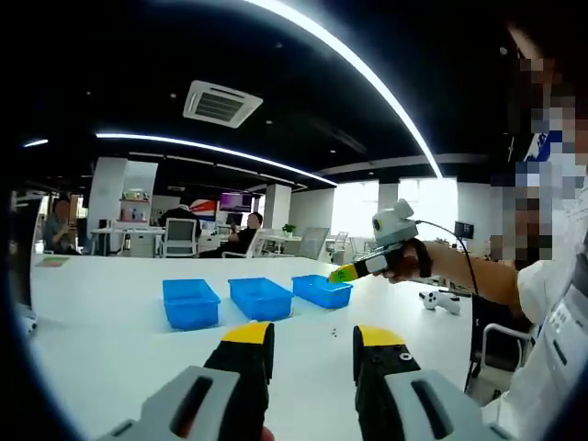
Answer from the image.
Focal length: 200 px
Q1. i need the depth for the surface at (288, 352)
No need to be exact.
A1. 30 centimetres.

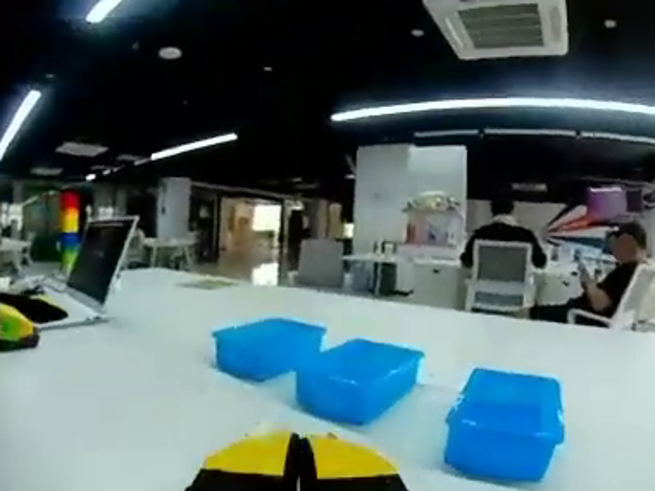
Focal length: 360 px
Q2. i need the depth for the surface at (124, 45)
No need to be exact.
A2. 256 centimetres.

